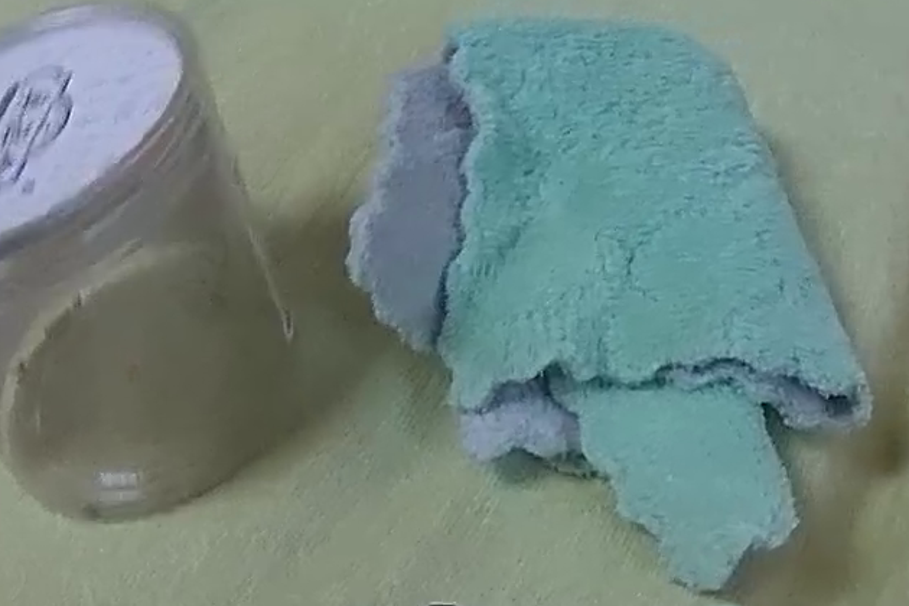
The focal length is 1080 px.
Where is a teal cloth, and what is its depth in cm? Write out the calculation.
Location: (616, 225)
Edges: (452, 403), (784, 183)
Span in pixels = sqrt((784 - 452)**2 + (403 - 183)**2) = 398 px
Actual span ~ 9.3 cm
Distance from the camera = focal length * actual span / span in pixels = 1080 * 9.3 / 398 = 25.2 cm
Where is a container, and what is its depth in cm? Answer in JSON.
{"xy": [84, 287], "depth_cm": 18.6}
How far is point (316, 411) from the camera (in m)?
0.25
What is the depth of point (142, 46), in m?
0.21
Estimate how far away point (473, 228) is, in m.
0.24
